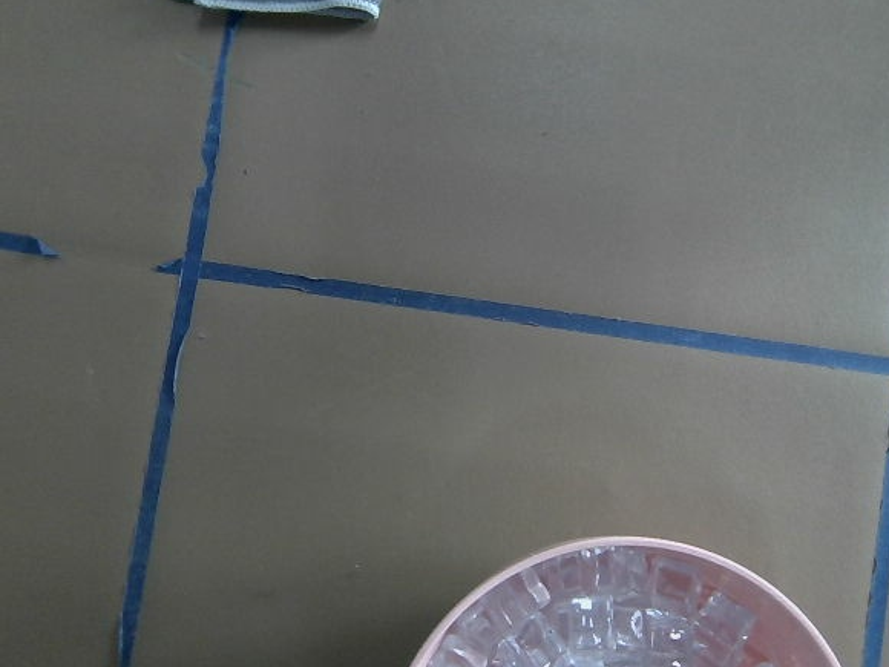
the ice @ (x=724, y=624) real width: 2.5cm
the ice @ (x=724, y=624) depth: 33.8cm
